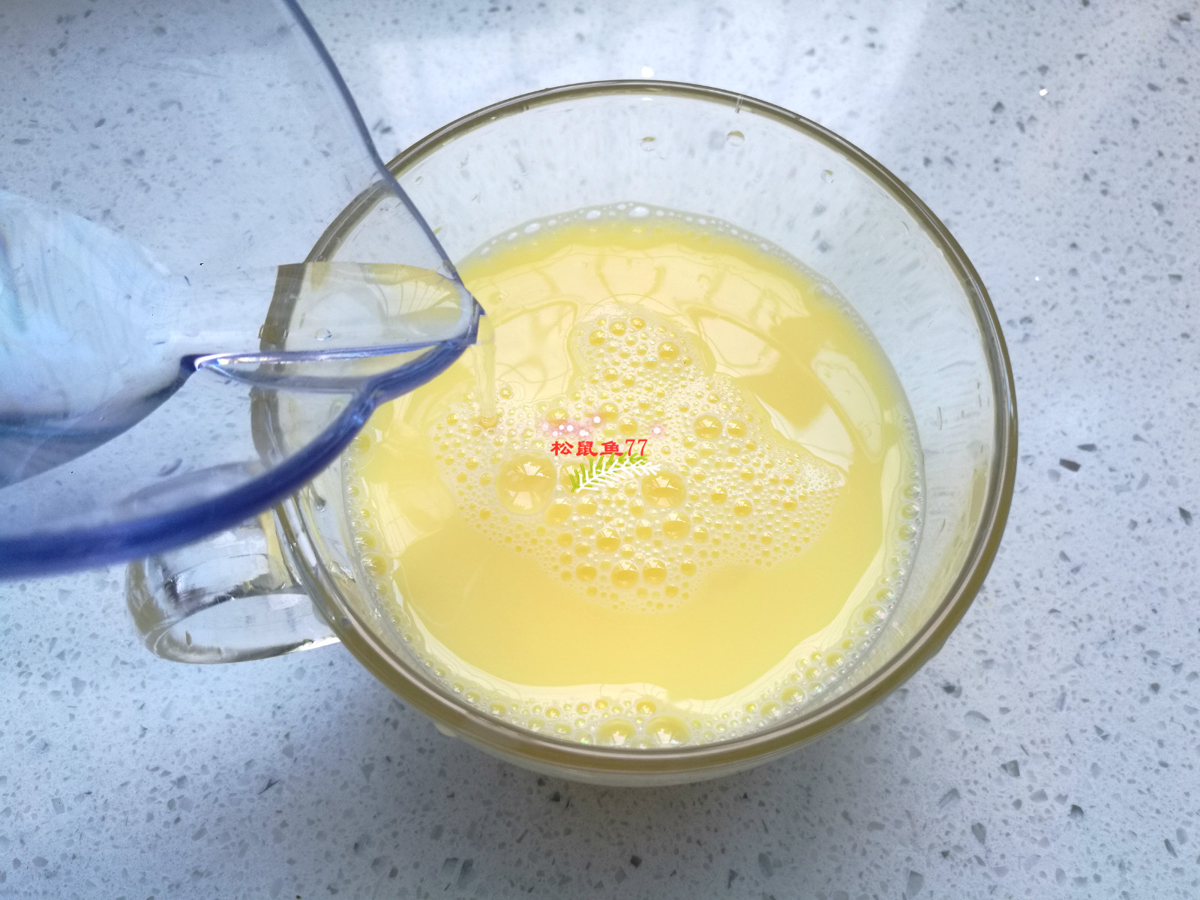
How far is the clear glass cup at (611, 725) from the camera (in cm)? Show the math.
Endpoints: (277, 511), (1010, 511)
Physical span: about 15.7 cm
Span in pixels = 1010 - 277 = 733 px
Focal length: about 940 px
Depth = focal length * physical span / span in pixels = 940 * 15.7 / 733 = 20.1 cm
